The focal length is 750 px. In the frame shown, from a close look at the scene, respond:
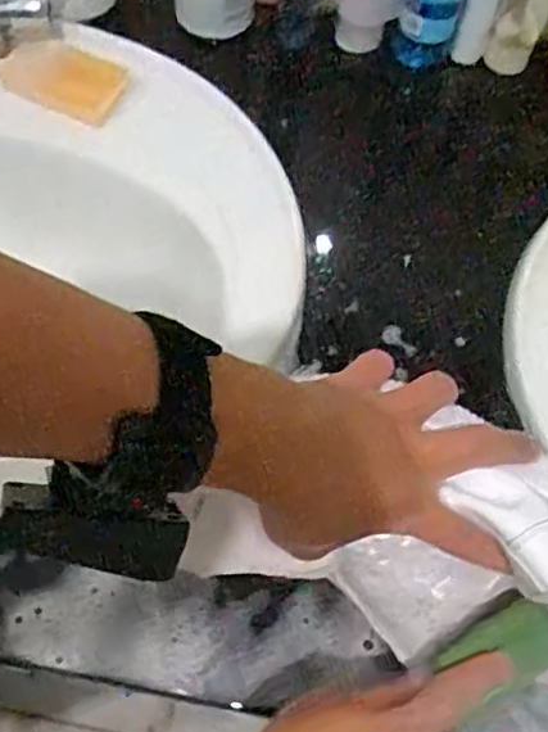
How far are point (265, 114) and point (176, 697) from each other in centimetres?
51.5

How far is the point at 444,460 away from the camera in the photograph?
1.201 ft

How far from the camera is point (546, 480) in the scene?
38.4 cm

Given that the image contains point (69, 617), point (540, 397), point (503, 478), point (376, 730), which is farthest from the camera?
point (540, 397)

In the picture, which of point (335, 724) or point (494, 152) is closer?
point (335, 724)

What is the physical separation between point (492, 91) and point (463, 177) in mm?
77

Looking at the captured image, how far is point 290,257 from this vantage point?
1.780 ft

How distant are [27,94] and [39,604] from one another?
1.291 ft

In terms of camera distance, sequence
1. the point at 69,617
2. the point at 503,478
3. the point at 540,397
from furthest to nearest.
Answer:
the point at 540,397
the point at 69,617
the point at 503,478

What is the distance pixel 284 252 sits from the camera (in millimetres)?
544

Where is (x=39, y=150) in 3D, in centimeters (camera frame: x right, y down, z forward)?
(-18.3, -16.6, 58.3)

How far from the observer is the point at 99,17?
2.185 ft

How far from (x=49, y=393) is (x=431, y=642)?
28.2 cm

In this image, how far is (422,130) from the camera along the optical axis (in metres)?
0.71

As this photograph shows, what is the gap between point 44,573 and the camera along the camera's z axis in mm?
423

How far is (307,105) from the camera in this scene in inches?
27.50

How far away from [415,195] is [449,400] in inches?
15.81

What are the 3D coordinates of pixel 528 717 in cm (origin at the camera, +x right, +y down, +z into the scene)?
(13.9, 19.4, 41.0)

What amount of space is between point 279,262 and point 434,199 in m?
0.26

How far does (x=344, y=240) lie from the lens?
768 millimetres

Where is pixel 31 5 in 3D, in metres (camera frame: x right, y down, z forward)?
(-0.183, -0.269, 0.571)

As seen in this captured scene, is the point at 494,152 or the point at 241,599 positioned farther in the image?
the point at 494,152

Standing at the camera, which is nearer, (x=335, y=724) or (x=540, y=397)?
(x=335, y=724)
